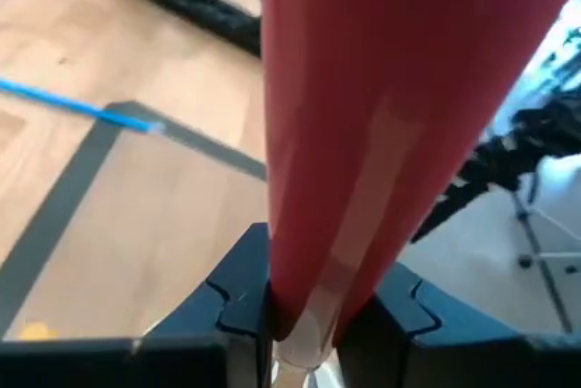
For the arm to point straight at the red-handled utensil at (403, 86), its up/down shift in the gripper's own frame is 4.7 centimeters up.
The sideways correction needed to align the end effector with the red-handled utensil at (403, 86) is 0.5 centimeters to the right.
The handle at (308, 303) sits 3.7 centimeters from the gripper's fingertips.
